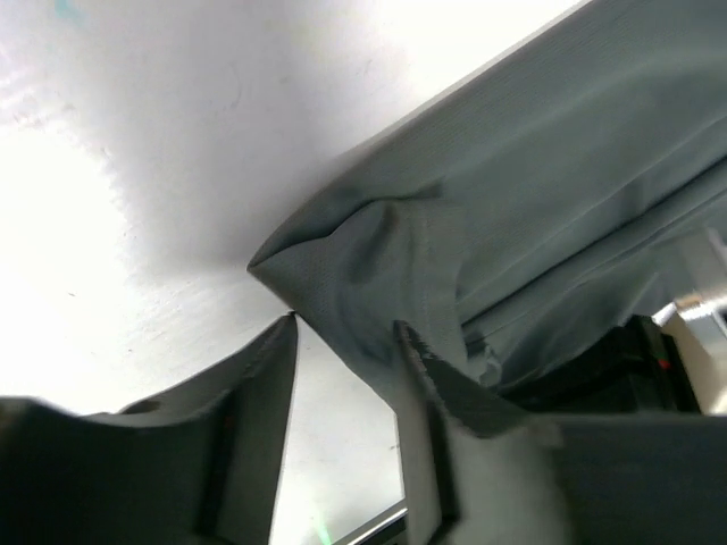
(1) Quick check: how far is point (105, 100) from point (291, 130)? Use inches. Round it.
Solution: 2 inches
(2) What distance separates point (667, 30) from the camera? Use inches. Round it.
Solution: 7 inches
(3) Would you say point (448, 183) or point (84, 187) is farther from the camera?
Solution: Point (448, 183)
